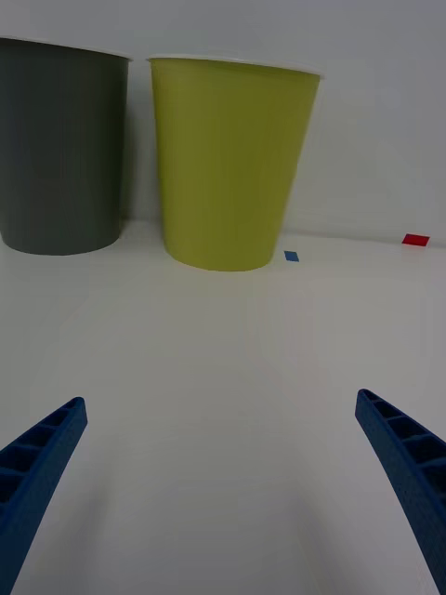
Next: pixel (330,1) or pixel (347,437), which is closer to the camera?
Pixel (347,437) is closer to the camera.
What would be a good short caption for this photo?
Gripper facing two round containers
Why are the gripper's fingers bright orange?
They aren't orange; the gripper's fingers are dark blue.
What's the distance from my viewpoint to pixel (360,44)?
The camera is 49.5 centimeters from pixel (360,44).
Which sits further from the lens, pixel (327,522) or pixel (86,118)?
My answer is pixel (86,118).
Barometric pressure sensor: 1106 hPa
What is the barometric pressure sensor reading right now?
1106 hPa
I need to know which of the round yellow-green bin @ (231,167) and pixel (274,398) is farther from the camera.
The round yellow-green bin @ (231,167) is the more distant one.
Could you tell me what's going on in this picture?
Two tapered round containers, one dark grey and one yellow-green, stand at the back of a plain pale surface with small blue and red patches nearby, while two dark blue gripper fingers reach in from the sides.
